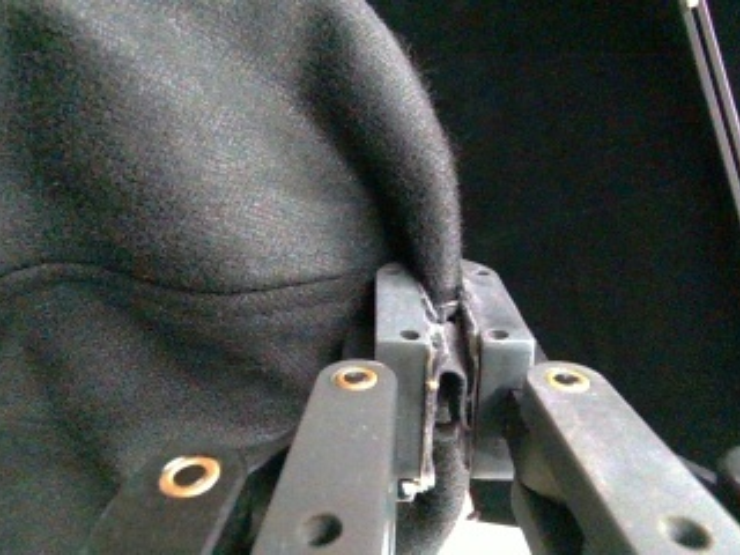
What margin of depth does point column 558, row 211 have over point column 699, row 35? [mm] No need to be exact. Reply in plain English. Estimated 200 millimetres.
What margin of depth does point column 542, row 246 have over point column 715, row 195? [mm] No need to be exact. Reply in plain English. Estimated 180 millimetres.
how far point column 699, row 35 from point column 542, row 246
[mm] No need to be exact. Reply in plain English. About 475 millimetres, straight-line.
